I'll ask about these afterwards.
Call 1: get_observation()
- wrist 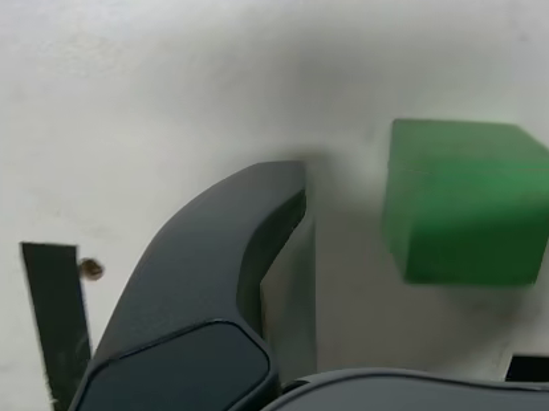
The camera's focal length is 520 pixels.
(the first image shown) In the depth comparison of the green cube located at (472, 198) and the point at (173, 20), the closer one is the green cube located at (472, 198).
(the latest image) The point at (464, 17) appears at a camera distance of 149 millimeters.
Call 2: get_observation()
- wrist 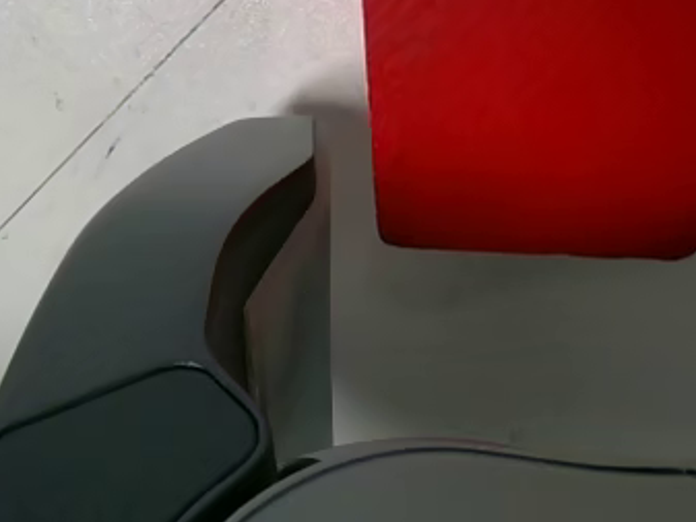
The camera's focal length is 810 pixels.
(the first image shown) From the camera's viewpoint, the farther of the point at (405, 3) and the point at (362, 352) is the point at (362, 352).
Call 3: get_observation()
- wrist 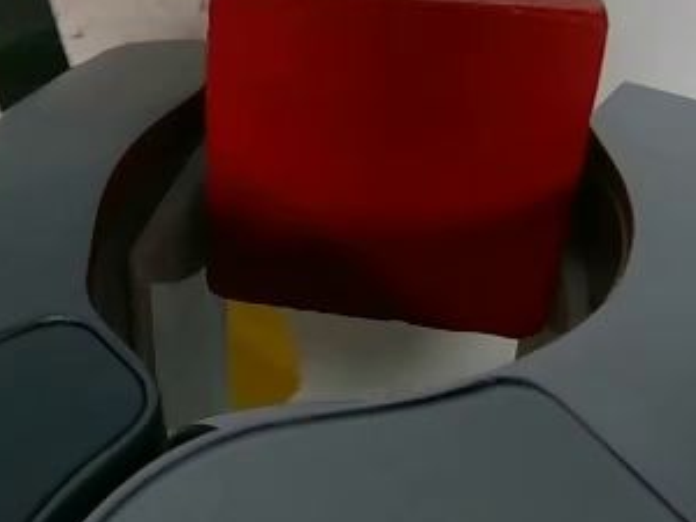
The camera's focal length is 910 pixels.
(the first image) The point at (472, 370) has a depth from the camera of 204 millimeters.
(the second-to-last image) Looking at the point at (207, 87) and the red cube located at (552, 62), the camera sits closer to the red cube located at (552, 62).
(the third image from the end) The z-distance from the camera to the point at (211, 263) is 89 millimeters.
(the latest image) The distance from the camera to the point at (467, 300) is 106 millimeters.
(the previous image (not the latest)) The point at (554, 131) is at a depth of 96 millimeters.
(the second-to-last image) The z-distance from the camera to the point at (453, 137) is 99 millimeters.
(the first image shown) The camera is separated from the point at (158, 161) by 169 millimeters.
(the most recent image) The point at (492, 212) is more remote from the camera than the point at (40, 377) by 29 millimeters.
